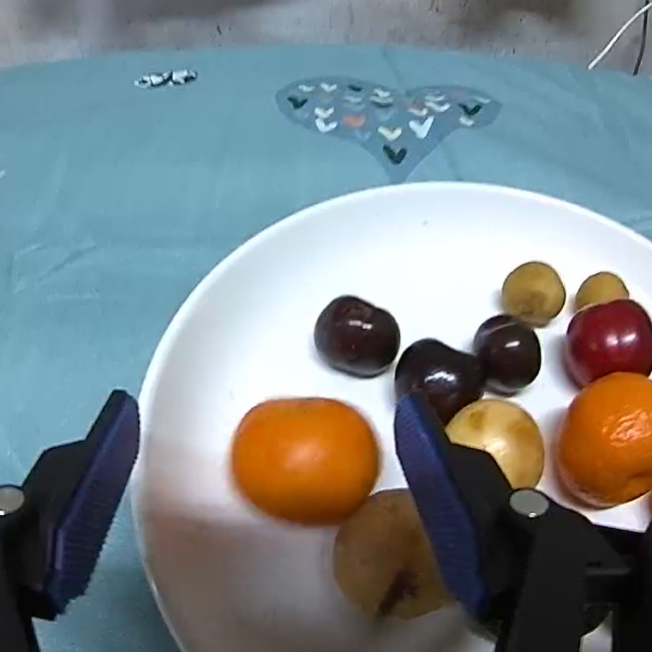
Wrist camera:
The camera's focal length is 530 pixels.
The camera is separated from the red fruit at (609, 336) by 16.0 centimeters.
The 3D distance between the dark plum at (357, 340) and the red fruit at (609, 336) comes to 9.5 centimeters.
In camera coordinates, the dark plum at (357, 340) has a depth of 18.2 centimeters.
